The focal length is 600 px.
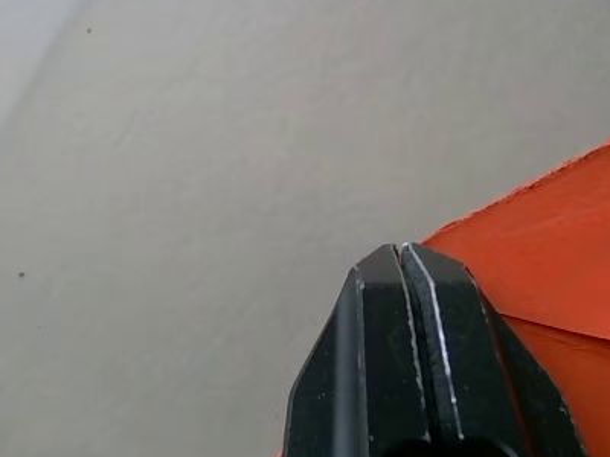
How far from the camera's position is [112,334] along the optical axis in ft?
0.366

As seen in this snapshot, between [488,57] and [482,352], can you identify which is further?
[488,57]

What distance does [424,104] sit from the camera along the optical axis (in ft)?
0.362

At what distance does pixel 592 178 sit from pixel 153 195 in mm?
80

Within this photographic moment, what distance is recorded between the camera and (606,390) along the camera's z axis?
8.3 centimetres

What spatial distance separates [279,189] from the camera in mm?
112

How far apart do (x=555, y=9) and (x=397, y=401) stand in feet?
0.277

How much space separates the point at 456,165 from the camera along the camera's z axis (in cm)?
10.5

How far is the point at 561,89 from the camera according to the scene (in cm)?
10.3

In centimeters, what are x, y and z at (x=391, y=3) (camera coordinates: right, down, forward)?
(1.7, -4.5, 11.9)

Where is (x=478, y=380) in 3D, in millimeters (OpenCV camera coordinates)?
(18, 16, 63)

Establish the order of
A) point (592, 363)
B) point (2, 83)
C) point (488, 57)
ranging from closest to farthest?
point (592, 363) → point (488, 57) → point (2, 83)

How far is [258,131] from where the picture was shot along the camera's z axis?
0.387 ft

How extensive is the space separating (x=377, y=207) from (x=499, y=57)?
0.121 ft

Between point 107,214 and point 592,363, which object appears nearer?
point 592,363

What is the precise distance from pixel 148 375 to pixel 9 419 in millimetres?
27

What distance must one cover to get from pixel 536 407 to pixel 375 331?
0.77 inches

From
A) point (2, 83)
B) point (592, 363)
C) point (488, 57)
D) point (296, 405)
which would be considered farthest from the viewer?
point (2, 83)

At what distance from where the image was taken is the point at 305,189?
0.111 metres

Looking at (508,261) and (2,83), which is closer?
(508,261)

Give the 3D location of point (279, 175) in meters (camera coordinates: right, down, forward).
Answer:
(-0.005, -0.010, 0.114)

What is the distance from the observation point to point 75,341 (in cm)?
11.3

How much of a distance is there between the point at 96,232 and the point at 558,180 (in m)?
0.086
